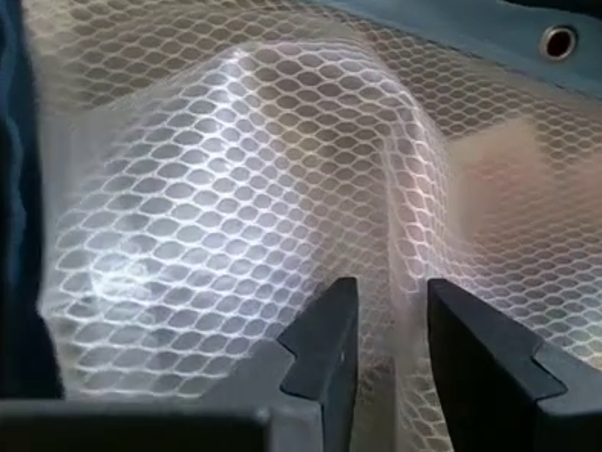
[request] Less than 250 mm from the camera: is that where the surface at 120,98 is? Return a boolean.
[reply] true
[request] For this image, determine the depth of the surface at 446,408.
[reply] 9.1 cm
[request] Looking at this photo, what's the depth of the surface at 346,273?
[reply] 12.0 cm
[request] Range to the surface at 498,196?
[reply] 13.8 cm
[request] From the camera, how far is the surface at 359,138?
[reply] 11.9 cm
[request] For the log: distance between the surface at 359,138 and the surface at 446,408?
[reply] 6.3 cm
